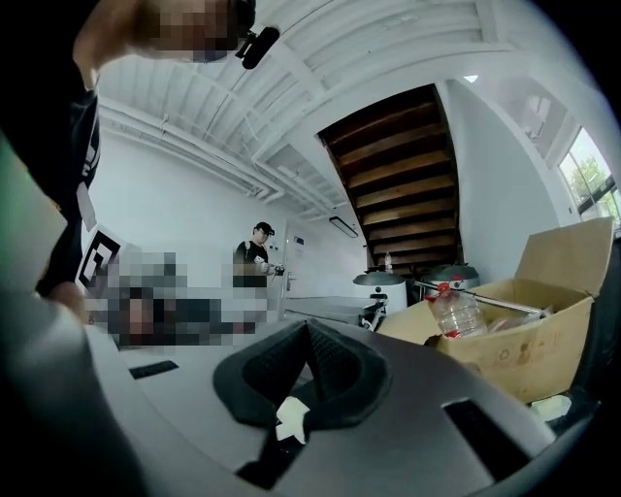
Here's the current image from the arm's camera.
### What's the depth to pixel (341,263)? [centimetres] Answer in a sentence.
The distance from the camera to pixel (341,263) is 390.3 centimetres.

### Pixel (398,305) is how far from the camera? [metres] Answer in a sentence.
From the viewpoint of this photo, pixel (398,305) is 1.106 metres away.

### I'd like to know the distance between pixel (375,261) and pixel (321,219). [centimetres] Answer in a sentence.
The direct distance between pixel (375,261) and pixel (321,219) works out to 171.4 centimetres.

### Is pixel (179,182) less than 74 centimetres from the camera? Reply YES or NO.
NO.

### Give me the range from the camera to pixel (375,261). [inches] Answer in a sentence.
Pixel (375,261) lies at roughly 89.0 inches from the camera.

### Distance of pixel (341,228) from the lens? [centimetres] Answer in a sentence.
The depth of pixel (341,228) is 329.1 centimetres.

